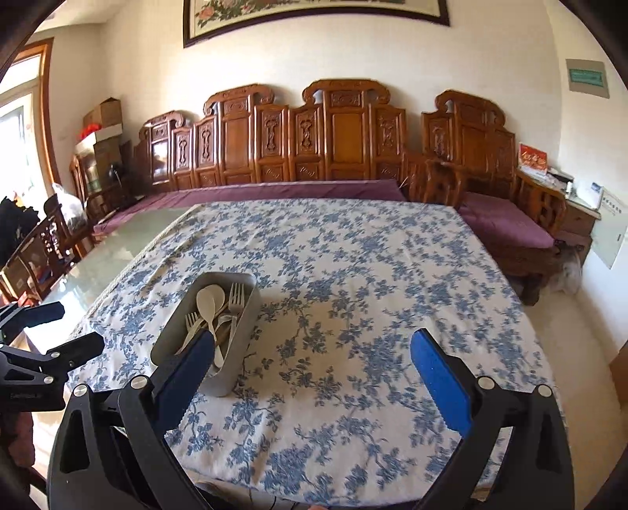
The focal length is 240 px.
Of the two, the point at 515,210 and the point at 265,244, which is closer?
the point at 265,244

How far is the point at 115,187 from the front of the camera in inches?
53.69

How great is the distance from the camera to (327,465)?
0.661ft

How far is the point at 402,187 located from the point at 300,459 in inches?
51.22

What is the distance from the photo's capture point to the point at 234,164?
4.730 feet

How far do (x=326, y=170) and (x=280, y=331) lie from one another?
1.21m

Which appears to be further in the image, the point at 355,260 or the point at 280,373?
the point at 355,260

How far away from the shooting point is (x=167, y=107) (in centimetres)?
132.7

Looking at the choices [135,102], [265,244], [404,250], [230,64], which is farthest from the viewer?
[135,102]

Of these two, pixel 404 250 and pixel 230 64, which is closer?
pixel 404 250

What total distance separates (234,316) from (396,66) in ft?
5.15

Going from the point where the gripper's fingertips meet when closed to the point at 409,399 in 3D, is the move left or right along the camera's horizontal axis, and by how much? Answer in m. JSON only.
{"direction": "right", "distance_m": 0.124}

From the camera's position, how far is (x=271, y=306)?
0.42 meters

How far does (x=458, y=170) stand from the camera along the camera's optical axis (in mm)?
767

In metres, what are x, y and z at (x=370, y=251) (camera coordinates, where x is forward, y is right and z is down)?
(0.545, 0.132, -0.030)

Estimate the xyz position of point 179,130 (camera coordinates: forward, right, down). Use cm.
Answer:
(139.7, -99.2, -100.1)

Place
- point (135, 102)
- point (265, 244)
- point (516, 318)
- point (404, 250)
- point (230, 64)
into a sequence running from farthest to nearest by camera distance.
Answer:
point (135, 102) → point (230, 64) → point (265, 244) → point (404, 250) → point (516, 318)

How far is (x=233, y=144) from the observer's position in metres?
1.39

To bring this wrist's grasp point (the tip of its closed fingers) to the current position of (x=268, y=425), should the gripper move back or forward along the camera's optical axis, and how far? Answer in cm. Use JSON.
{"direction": "forward", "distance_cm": 11.7}

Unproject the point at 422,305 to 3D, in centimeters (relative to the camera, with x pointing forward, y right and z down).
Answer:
(39.8, 19.5, 7.2)

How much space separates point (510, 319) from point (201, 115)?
77.21 inches

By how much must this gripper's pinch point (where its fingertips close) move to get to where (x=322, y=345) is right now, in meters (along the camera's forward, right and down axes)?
(0.218, 0.013, 0.084)

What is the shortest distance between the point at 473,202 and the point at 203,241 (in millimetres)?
1236

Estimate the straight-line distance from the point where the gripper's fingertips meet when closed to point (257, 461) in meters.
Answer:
0.21

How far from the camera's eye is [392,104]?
117.8 centimetres

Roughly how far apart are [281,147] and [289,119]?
18.8 centimetres

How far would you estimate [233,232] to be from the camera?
662 mm
